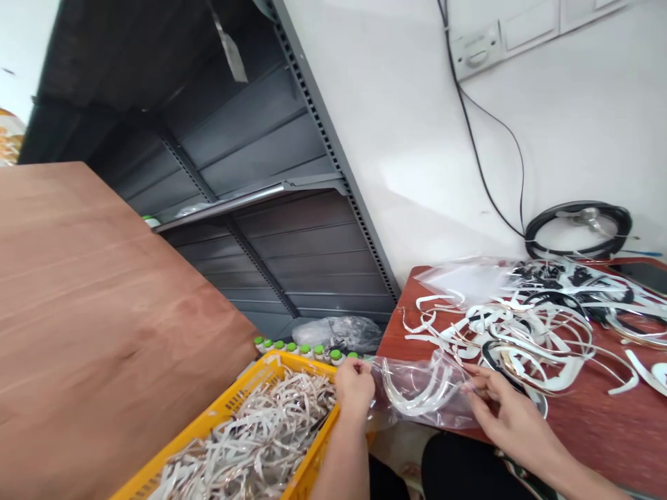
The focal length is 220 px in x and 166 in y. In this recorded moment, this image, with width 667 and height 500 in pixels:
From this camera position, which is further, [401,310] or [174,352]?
[174,352]

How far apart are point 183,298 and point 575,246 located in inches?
54.60

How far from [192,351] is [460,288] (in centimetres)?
111.1

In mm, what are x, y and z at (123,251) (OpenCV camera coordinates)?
(-734, 7, 810)

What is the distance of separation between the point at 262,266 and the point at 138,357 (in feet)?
2.176

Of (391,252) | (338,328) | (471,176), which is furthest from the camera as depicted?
(338,328)

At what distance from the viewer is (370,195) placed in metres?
0.761

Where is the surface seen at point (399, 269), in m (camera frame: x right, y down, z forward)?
(0.275, 0.107, 0.898)

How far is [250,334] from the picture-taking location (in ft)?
3.791

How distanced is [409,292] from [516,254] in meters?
0.371

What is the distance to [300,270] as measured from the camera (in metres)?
1.173

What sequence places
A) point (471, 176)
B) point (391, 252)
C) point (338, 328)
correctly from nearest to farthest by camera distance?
point (471, 176) → point (391, 252) → point (338, 328)

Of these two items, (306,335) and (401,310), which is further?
(306,335)

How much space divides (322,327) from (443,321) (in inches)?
31.25

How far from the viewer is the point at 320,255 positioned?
3.362 feet

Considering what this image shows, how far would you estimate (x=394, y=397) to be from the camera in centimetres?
36.1

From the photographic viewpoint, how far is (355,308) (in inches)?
44.55

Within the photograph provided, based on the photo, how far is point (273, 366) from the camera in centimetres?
94.0

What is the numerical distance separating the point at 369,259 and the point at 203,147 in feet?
2.917

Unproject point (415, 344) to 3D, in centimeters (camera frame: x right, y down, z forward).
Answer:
(18.3, 27.9, 47.9)

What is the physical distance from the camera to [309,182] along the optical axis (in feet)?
1.928

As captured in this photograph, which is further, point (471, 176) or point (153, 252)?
point (153, 252)

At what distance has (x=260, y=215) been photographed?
1062 mm
